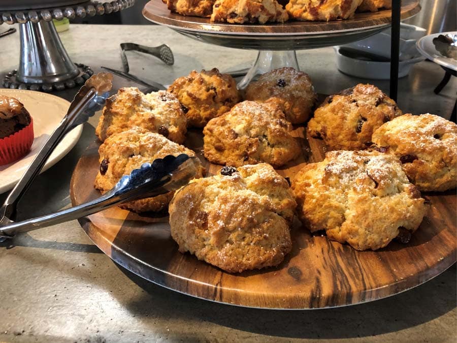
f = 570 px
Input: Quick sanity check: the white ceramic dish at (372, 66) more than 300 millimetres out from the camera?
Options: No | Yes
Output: Yes
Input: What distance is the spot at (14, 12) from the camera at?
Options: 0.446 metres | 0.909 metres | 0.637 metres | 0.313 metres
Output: 0.637 metres
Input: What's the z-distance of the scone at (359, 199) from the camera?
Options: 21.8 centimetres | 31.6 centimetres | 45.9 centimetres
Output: 45.9 centimetres
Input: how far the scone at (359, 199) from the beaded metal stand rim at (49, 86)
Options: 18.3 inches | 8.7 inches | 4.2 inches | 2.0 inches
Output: 18.3 inches
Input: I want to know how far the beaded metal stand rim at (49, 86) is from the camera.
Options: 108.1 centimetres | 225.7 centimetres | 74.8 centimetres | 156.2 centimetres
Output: 74.8 centimetres
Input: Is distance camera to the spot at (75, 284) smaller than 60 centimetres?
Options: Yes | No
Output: Yes
